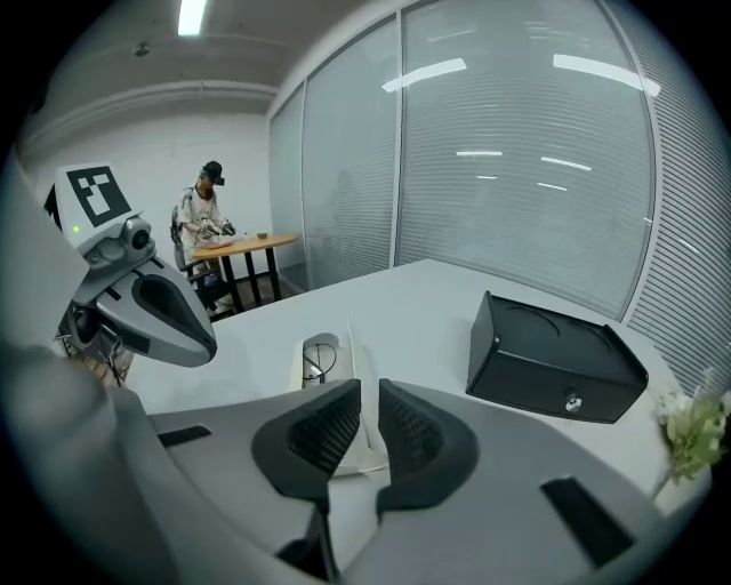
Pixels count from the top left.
In camera coordinates, the surface at (392, 151) has a depth of 75 centimeters.
The distance between the lens and the surface at (370, 326) is 30 centimeters.
The Euclidean distance from the surface at (392, 151) to the surface at (370, 326) measures 93 centimeters.
Of the surface at (290, 175) and the surface at (294, 362), the camera is closer to the surface at (294, 362).
The depth of the surface at (415, 242) is 84 centimeters.
In camera coordinates, the surface at (292, 157) has a depth of 138 centimeters.
The surface at (306, 248) sits 164 centimeters from the camera.
